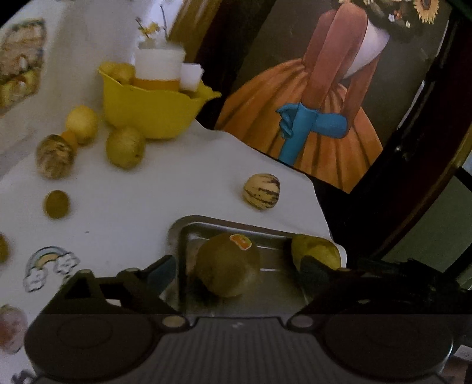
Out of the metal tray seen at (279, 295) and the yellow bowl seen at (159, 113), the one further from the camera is the yellow bowl.
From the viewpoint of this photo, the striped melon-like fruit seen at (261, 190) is 29.4 centimeters away.
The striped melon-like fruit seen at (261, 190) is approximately 5.1 centimeters in width.
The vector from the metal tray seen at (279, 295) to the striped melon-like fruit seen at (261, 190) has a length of 14.0 centimeters.
